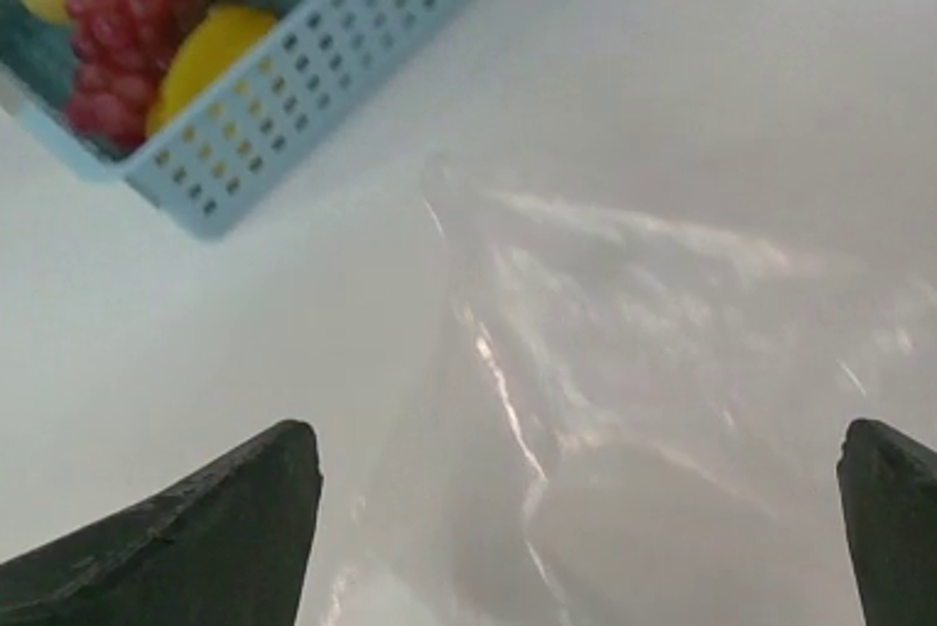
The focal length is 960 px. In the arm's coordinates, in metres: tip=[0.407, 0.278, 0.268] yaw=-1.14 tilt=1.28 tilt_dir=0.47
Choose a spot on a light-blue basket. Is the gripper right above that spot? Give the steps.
Light-blue basket: at (361, 23)
Where the gripper would land: (653, 609)
Gap right in the picture ~ -0.128 m
Gap up in the picture ~ 0.260 m
Picture right, in the arm's axes = (cos(yaw), sin(yaw)) = (cos(-1.14), sin(-1.14)) = (0.418, -0.909)
Picture up, in the arm's axes = (-sin(yaw), cos(yaw)) = (0.909, 0.418)
Move = gap right * picture right + gap up * picture up = -0.128 * (0.418, -0.909) + 0.260 * (0.909, 0.418) = (0.183, 0.225) m
Target = tip + move = (0.407, 0.278) + (0.183, 0.225) = (0.590, 0.503) m
Distance to move = sqrt(0.183**2 + 0.225**2) = 0.290 m
Lined up (within 0.02 m)? 0.290 >= 0.02, so no
